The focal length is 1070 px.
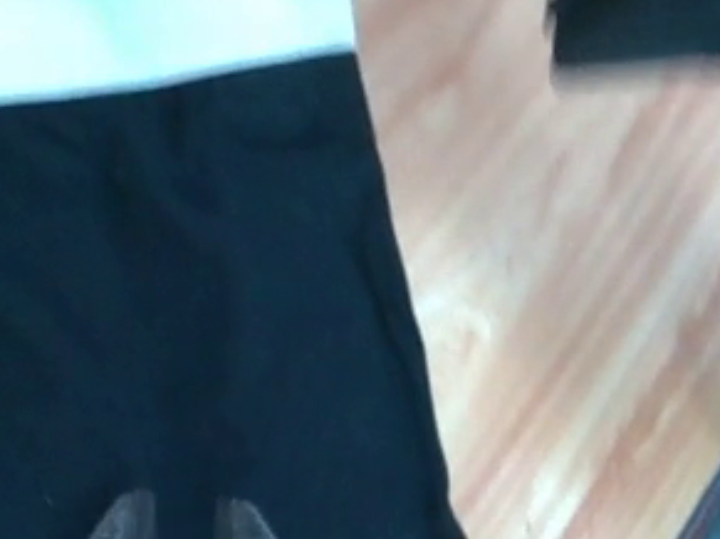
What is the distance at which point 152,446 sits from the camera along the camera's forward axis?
0.969 feet

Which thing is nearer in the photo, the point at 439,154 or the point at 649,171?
the point at 439,154

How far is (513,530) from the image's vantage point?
418mm

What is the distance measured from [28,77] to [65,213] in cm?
3.7

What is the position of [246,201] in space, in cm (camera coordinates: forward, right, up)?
(31.4, -3.4, 1.9)

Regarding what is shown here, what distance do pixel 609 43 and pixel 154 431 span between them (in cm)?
15.7

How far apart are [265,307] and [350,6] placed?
0.298 ft

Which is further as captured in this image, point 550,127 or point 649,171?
point 649,171

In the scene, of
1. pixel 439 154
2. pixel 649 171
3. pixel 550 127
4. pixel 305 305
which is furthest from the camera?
pixel 649 171

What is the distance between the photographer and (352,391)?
0.350 meters

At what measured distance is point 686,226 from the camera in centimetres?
48.9

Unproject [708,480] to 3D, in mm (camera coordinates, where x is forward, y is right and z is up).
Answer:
(518, 159, -99)

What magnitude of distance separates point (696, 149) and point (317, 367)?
0.232m

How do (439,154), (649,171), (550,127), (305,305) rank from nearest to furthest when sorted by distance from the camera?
(305,305) → (439,154) → (550,127) → (649,171)

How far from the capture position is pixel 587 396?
1.468ft

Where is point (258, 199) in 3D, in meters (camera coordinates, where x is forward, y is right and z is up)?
(0.318, -0.031, 0.020)

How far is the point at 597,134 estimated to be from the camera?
17.41 inches

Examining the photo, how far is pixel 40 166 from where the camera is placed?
0.267 metres

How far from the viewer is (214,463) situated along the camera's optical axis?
0.310 m

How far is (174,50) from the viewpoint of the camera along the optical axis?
0.290 meters

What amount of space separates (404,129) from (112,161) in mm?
116

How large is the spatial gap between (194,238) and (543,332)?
0.563 feet

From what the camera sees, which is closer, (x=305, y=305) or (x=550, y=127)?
(x=305, y=305)
